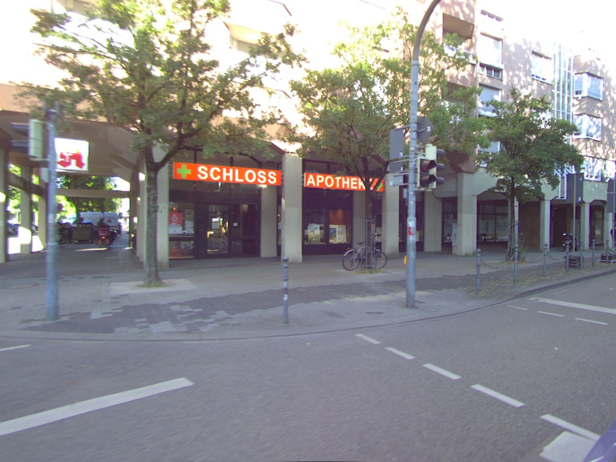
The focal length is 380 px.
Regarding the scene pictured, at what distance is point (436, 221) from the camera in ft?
71.9

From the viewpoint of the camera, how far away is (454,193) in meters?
20.7

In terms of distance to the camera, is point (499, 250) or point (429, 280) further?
point (499, 250)

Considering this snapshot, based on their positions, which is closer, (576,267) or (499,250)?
(576,267)

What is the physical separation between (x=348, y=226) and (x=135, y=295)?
42.9 feet

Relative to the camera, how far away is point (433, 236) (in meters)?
21.9

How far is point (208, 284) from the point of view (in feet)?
31.7

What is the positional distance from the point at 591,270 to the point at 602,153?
1752 cm

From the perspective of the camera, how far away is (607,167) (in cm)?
2590

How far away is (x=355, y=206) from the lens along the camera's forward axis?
19.4 m

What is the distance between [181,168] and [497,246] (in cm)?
2042

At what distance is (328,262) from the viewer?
14649 millimetres

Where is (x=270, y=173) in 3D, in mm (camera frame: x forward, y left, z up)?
(14540, 1416, 2122)

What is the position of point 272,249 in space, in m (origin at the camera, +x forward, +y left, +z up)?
(17.45, 1.59, -0.81)

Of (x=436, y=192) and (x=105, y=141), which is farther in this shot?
(x=436, y=192)

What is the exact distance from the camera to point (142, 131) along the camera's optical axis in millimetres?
9365

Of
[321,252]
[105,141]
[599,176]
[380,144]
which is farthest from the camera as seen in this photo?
[599,176]

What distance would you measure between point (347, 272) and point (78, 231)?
2483 centimetres

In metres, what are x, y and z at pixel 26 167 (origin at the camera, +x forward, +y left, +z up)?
(19.41, 13.91, 3.03)

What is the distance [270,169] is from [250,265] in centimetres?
361

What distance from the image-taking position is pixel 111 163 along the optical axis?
20.9 metres

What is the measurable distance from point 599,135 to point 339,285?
25992 mm

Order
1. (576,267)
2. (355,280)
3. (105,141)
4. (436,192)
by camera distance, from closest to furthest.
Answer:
(355,280) < (576,267) < (105,141) < (436,192)
